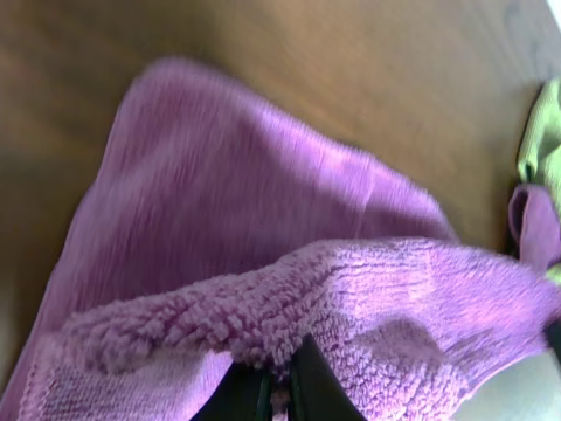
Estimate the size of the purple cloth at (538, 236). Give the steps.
Real size ≈ 9.8 cm
Opposite edges: (522, 184), (548, 268)
Apparent size = √((548 - 522)² + (268 - 184)²) = 88 px
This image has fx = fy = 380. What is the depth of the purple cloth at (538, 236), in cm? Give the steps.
Depth = focal length · real size / apparent size = 380 · 9.8 / 88 = 42.3 cm
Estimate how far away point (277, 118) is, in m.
0.176
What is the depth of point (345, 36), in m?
0.211
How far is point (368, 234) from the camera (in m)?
0.220
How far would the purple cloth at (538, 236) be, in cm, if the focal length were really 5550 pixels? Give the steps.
Depth = focal length · real size / apparent size = 5550 · 9.8 / 88 = 618.1 cm
